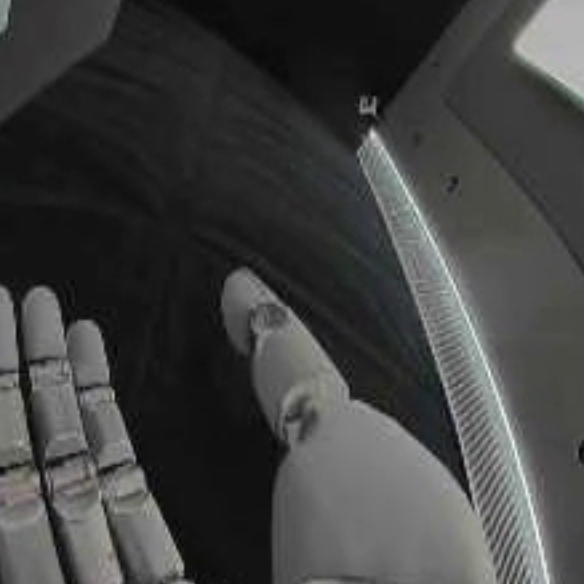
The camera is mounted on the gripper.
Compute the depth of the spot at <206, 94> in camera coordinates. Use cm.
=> Close to 171.8 centimetres.
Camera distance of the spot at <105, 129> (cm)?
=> 103.9 centimetres or so.
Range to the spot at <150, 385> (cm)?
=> 64.4 centimetres.
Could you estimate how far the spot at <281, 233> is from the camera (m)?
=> 1.365 metres, roughly.
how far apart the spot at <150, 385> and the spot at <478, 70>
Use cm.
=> They're about 248.6 centimetres apart.
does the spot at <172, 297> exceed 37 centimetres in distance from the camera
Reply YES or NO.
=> YES
